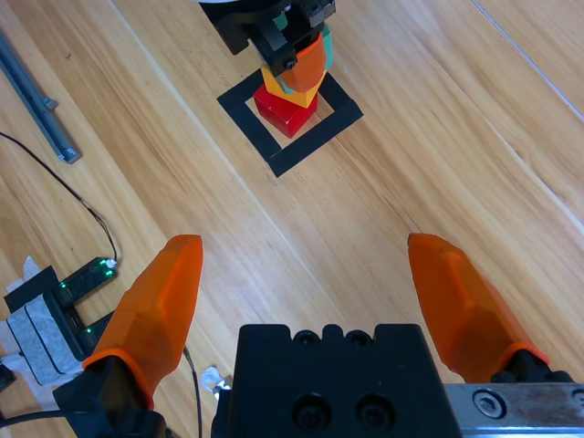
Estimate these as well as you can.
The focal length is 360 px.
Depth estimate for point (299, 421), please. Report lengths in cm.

6.6 cm.

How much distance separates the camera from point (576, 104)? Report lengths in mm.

327 mm.

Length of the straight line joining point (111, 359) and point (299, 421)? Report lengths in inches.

1.9 in.

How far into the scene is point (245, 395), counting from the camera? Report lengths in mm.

69 mm.

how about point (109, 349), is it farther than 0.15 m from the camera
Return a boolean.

False

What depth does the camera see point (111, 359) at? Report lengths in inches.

3.3 in.

